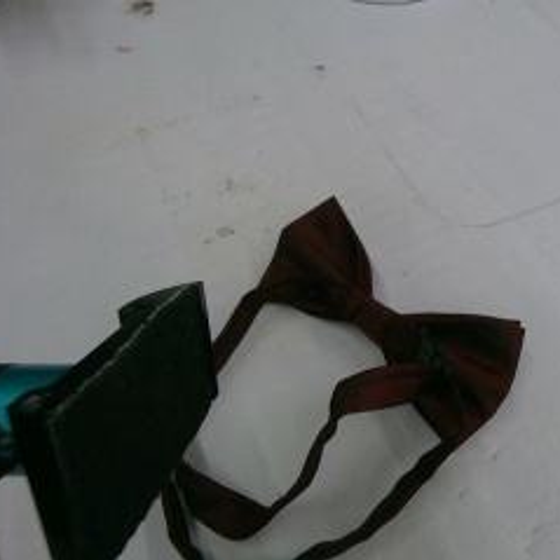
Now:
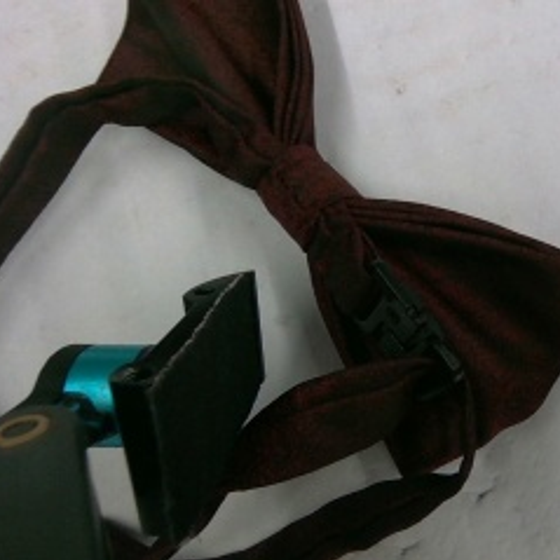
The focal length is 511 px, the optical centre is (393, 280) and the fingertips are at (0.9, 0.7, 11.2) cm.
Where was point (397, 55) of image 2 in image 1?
[400, 259]
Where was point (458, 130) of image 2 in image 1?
[437, 286]
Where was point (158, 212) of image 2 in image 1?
[291, 344]
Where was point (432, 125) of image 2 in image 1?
[424, 286]
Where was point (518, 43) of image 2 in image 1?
[455, 247]
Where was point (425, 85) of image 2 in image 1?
[416, 270]
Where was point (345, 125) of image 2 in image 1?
[382, 292]
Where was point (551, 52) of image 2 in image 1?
[470, 249]
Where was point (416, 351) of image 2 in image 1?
[433, 365]
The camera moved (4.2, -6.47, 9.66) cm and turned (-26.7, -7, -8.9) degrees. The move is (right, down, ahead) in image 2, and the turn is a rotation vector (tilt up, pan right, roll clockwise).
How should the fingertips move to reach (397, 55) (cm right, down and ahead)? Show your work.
Same point in image 1: (400, 259)
Lens distortion: small
Corrected for the turn = (400, 259) rotated by (26.7, 7, 8.9) degrees = (494, 2)
Disparity in x = 494 − 397 = 97 px
Pixels from centre = 494 − 393 = 101 px
Depth = (focal length × move right − pixels from centre × move ahead) / disparity = (511 × 4.2 − 101 × 9.66) / 97 = (2146.2 − 975.66) / 97 = 1170.54 / 97 = 12.1 cm
Right of the camera = (x − centre x) × depth / focal length = (397 − 393) × 12.1 / 511 = 0.1 cm
Down from the camera = (y − centre y) × depth / focal length = (55 − 280) × 12.1 / 511 = -5.3 cm
Offset = (right, down, depth) − fingertips = (0.1, -5.3, 12.1) − (0.9, 0.7, 11.2) = (-0.8, -6.0, 0.9) cm
Between the fingers? no
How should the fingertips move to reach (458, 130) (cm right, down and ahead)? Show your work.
Same point in image 1: (437, 286)
Lens distortion: small
Corrected for the turn = (437, 286) rotated by (26.7, 7, 8.9) degrees = (529, 42)
Disparity in y = 42 − 130 = -88 px
Pixels from centre = 42 − 280 = -238 px
Depth = (focal length × move down − pixels from centre × move ahead) / disparity = (511 × (-6.47) − (-238) × 9.66) / (-88) = (-3306.17 − (-2299.08)) / (-88) = -1007.09 / (-88) = 11.4 cm
Right of the camera = (x − centre x) × depth / focal length = (458 − 393) × 11.4 / 511 = 1.5 cm
Down from the camera = (y − centre y) × depth / focal length = (130 − 280) × 11.4 / 511 = -3.3 cm
Offset = (right, down, depth) − fingertips = (1.5, -3.3, 11.4) − (0.9, 0.7, 11.2) = (0.6, -4.0, 0.2) cm
Between the fingers? no
